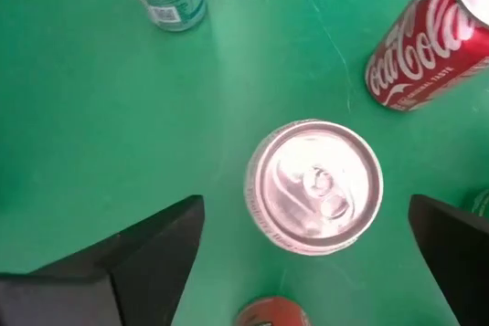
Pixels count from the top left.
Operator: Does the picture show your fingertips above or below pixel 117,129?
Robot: Below.
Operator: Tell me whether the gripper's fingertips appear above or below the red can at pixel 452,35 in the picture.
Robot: Below.
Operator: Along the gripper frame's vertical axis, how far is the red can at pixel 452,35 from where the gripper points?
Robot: Up: 6 centimeters.
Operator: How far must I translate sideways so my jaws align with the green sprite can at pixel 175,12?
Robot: Left: 10 centimeters.
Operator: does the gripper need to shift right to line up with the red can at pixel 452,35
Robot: Yes.
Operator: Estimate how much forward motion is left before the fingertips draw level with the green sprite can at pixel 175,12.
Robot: 16 centimeters.
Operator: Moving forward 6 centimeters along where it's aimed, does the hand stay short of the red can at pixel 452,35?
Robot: Yes.
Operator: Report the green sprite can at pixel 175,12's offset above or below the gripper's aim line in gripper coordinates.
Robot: Up: 8 centimeters.
